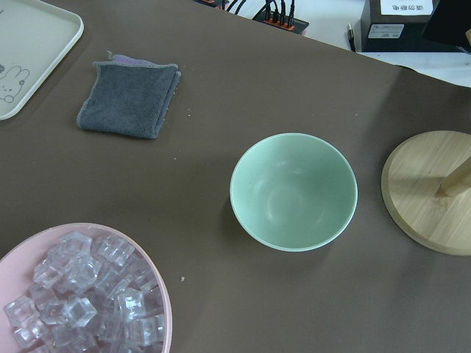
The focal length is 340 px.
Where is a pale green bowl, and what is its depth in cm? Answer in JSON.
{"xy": [293, 184], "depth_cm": 41.2}
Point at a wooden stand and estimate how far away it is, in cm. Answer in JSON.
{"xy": [425, 178], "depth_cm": 39.5}
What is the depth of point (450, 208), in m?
0.379
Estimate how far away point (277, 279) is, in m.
0.386
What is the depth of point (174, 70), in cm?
50.1
